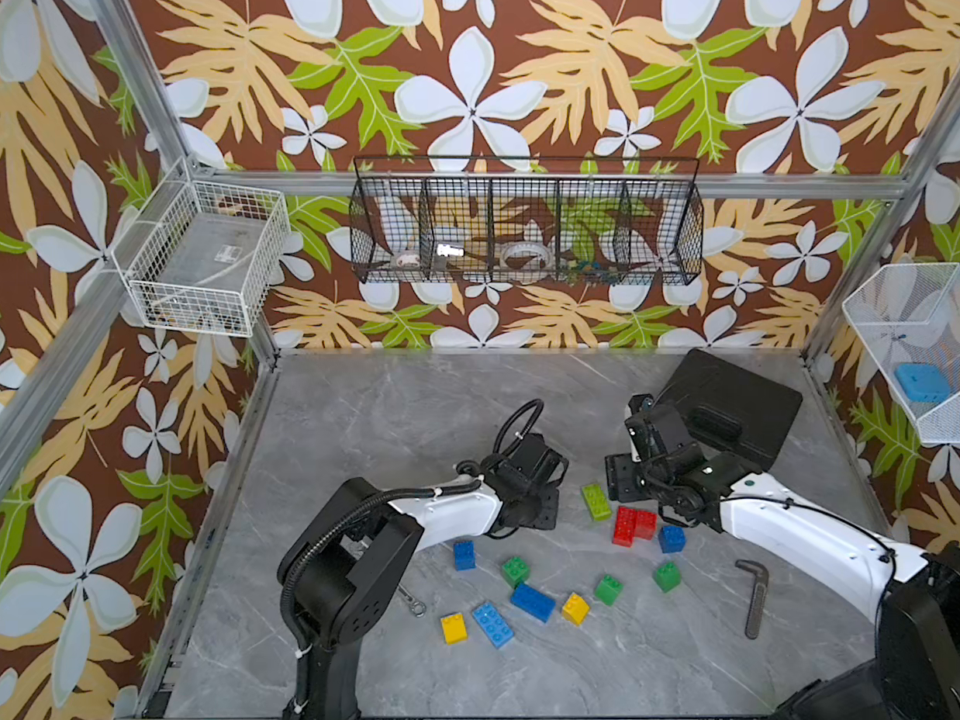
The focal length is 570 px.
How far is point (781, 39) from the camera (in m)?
0.79
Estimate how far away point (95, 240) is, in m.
0.75
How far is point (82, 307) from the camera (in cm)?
70.9
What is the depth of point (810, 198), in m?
0.99
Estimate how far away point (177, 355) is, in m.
0.93
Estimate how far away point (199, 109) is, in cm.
87.3
